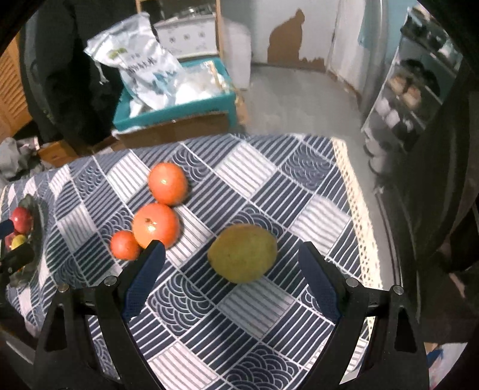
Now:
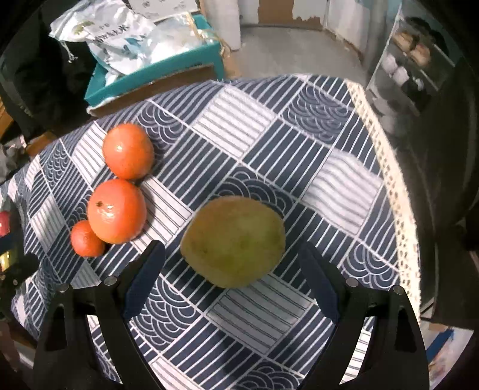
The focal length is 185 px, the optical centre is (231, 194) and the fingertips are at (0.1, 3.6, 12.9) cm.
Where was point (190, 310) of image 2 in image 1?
[206, 303]
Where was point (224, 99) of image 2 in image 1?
[240, 152]
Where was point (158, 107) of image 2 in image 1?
[189, 151]
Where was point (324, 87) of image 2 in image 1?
[315, 145]
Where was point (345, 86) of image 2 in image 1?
[331, 144]
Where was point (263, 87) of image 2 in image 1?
[269, 144]
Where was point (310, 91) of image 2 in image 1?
[303, 148]
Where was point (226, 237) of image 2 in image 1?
[241, 248]
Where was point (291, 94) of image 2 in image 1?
[289, 151]
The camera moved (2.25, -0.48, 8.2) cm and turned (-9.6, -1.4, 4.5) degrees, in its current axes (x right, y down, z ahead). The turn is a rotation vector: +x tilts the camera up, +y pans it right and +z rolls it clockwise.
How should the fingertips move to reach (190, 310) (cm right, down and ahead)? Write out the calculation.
Match in image 1: (206, 303)
Lens distortion: large, but it mostly cancels out here
With the camera's turn undone = (206, 303) rotated by (9.6, 1.4, -4.5) degrees = (219, 266)
Parallax in y = 266 - 310 = -44 px
Pixels from centre = 266 - 194 = 72 px
Depth = (focal length * move down - pixels from centre * move ahead) / parallax = (185 * (-0.48) - 72 * 8.2) / (-44) = (-88.8 - 590.4) / (-44) = -679.2 / (-44) = 15.4 cm
Right of the camera ~ -4.1 cm
Down from the camera ~ 11.5 cm
From the fingertips = (right, down, depth) - fingertips = (-4.1, 11.5, 15.4) - (0.1, 3.6, 12.9) = (-4.2, 7.9, 2.5) cm
Would the fingertips close on that exact spot? no
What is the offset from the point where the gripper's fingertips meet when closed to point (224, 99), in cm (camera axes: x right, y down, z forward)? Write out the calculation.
Match in image 1: (240, 152)
Lens distortion: too large to triangulate
Depth ~ 20.4 cm
Right of the camera ~ -0.9 cm
Down from the camera ~ -11.5 cm
From the fingertips = (right, down, depth) - fingertips = (-0.9, -11.5, 20.4) - (0.1, 3.6, 12.9) = (-1.0, -15.1, 7.5) cm
Would the fingertips close on that exact spot? no
